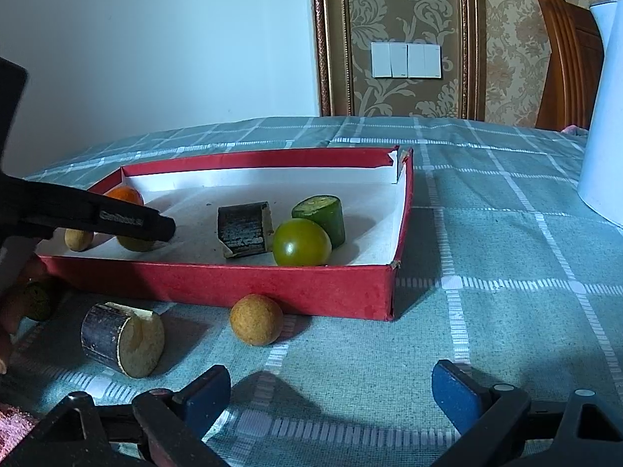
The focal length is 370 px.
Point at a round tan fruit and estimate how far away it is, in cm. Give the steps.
Pixel: (256, 320)
Edges: (245, 296), (269, 344)
Apparent size = √((269 - 245)² + (344 - 296)²) = 54 px
Actual size ≈ 2.6 cm
Distance from the camera = focal length · actual size / apparent size = 370 · 2.6 / 54 = 17.8 cm
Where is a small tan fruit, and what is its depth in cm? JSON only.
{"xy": [78, 239], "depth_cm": 26.5}
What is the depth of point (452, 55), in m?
0.760
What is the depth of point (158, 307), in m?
0.212
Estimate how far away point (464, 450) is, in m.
0.064
